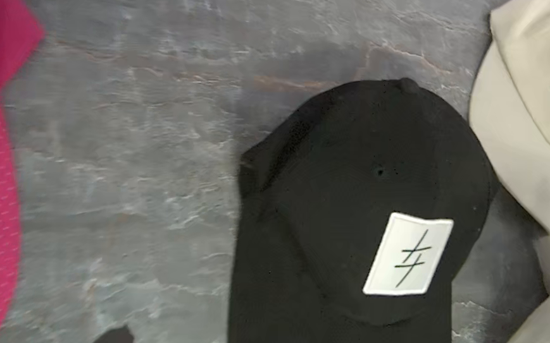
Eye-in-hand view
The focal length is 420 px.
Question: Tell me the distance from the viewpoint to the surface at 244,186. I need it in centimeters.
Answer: 26.4 cm.

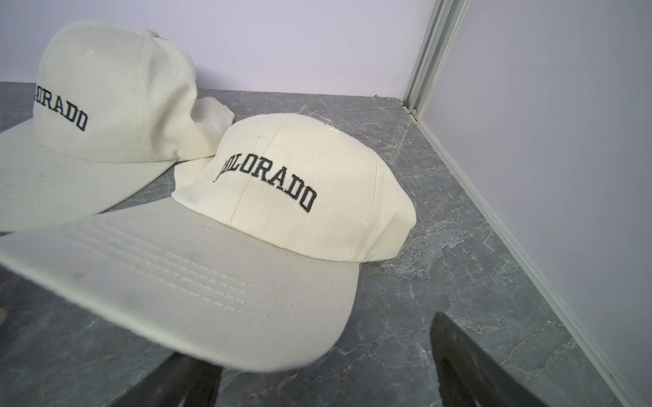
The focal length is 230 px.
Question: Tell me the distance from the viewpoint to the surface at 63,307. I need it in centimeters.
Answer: 15.4 cm.

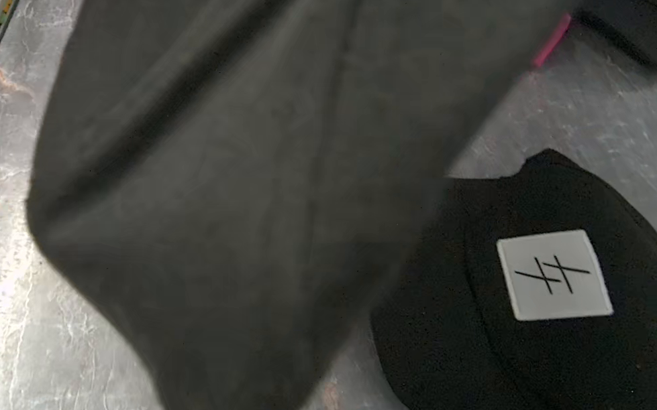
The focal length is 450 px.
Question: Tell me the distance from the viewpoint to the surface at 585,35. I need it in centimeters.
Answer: 53.7 cm.

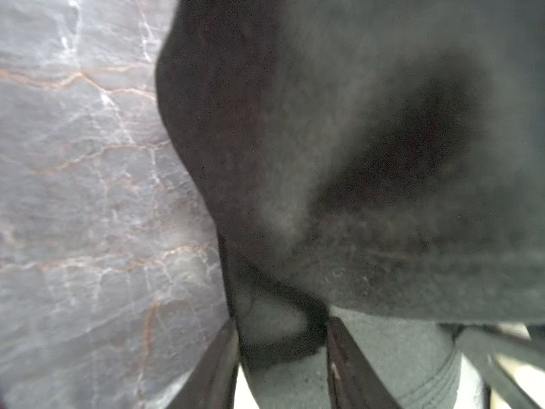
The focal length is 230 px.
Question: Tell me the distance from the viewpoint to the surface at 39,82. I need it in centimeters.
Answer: 7.6 cm.

